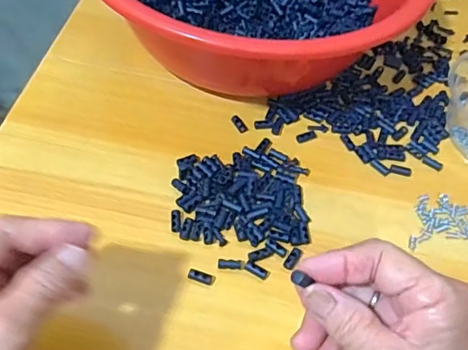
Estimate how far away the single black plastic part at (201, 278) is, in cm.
38.2
